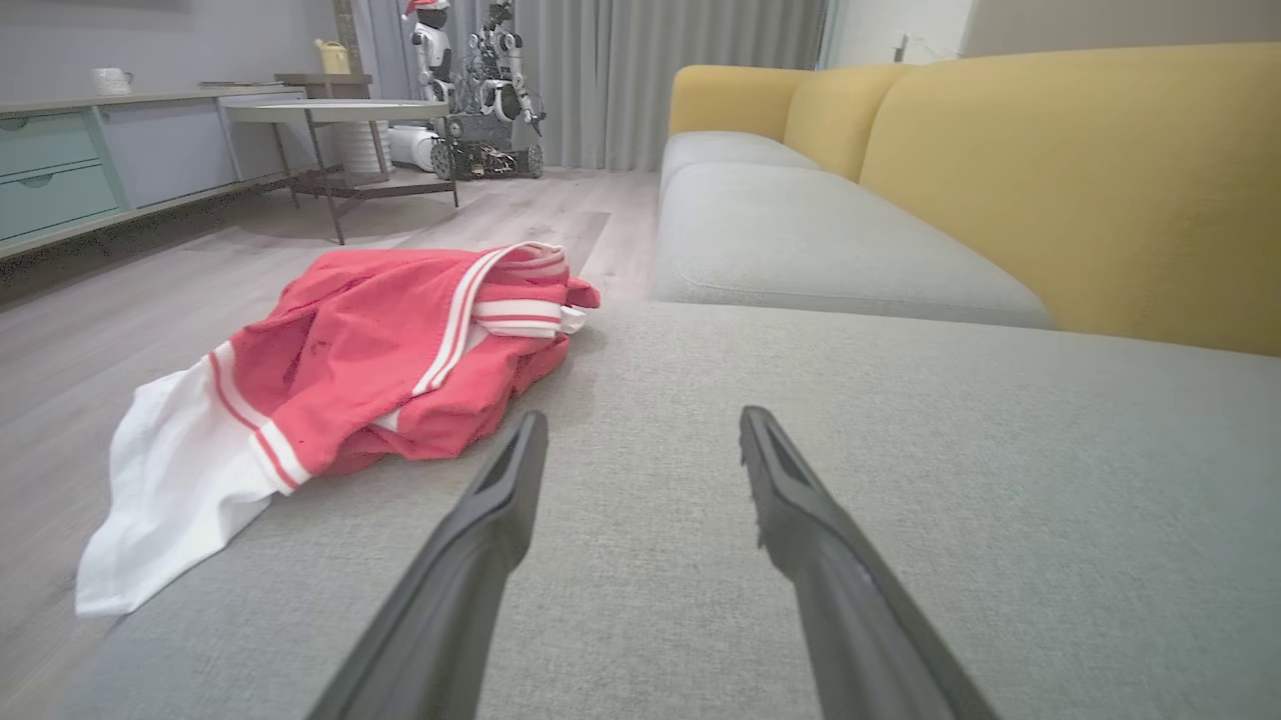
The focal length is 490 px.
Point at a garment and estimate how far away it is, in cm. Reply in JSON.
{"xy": [379, 361], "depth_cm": 29.4}
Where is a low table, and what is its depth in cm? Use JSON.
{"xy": [330, 110], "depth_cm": 163.1}
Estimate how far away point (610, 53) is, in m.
3.29
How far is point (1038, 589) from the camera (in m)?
0.22
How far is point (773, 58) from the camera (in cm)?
325.7
